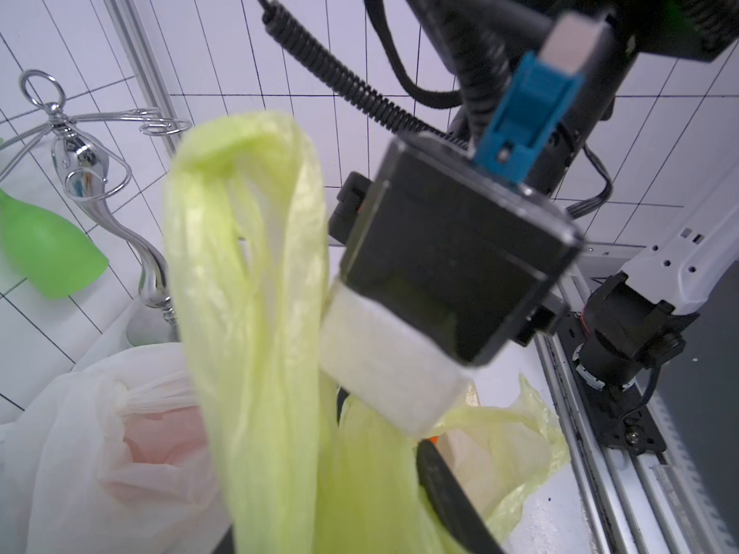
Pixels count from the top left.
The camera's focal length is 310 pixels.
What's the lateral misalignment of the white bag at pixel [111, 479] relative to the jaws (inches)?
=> left 8.3
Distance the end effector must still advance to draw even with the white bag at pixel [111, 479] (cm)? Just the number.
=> 10.6
